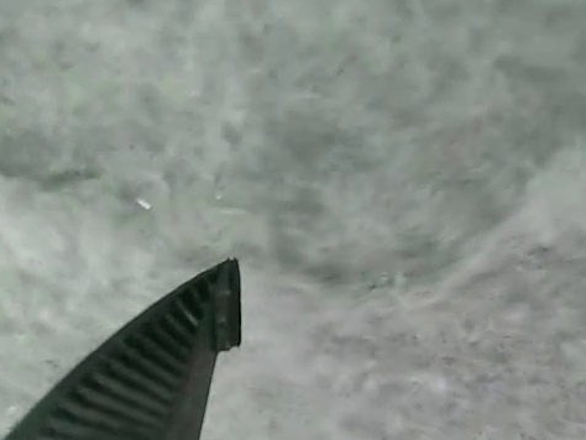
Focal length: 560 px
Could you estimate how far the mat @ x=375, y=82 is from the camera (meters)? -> 0.133m
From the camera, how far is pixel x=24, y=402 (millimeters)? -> 188mm
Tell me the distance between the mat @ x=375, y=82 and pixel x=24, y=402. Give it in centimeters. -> 15.4cm
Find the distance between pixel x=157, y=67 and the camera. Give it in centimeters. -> 13.1cm
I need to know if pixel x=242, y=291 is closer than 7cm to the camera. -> no
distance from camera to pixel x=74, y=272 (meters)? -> 0.162m
